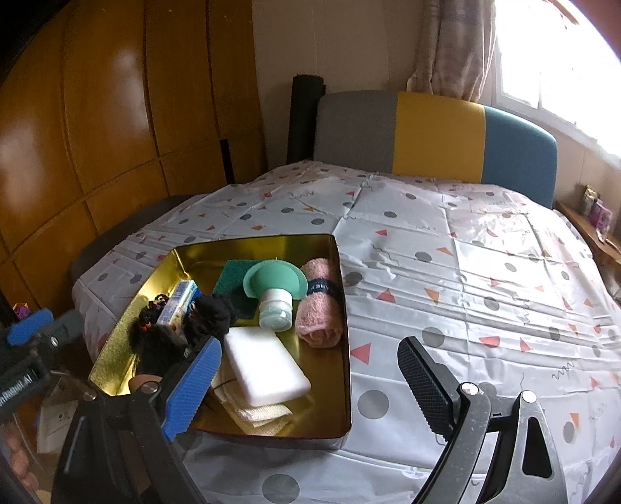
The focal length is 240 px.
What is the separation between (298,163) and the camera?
2.995 ft

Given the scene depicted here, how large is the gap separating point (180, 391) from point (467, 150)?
104.1cm

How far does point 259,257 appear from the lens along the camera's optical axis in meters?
0.375

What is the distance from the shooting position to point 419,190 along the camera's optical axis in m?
0.612

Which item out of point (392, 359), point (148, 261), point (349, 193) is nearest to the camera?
point (392, 359)

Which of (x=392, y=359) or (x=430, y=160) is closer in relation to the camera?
(x=392, y=359)

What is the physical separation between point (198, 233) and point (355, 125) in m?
0.798

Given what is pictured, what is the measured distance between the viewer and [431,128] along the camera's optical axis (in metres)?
0.729

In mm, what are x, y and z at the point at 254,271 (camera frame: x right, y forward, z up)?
(-65, 281, -1)

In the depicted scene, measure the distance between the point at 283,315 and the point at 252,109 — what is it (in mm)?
1462

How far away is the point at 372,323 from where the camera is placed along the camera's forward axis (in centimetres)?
27.6

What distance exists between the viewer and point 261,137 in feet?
4.443

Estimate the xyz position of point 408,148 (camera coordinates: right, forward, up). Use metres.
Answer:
(0.402, 0.807, 0.493)

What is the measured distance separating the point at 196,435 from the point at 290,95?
5.088 ft

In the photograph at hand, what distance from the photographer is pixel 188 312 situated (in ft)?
0.833

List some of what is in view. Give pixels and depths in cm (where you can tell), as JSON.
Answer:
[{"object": "white sponge block", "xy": [266, 366], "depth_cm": 19.4}, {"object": "folded cream cloth", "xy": [256, 413], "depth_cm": 16.1}, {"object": "mint silicone bottle", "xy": [274, 287], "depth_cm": 25.5}, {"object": "rolled pink towel", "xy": [320, 310], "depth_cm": 24.3}, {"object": "window", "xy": [563, 58]}, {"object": "gold metal tray", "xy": [346, 333], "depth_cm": 21.3}]

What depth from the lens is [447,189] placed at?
69.2 centimetres

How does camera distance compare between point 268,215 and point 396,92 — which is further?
point 396,92
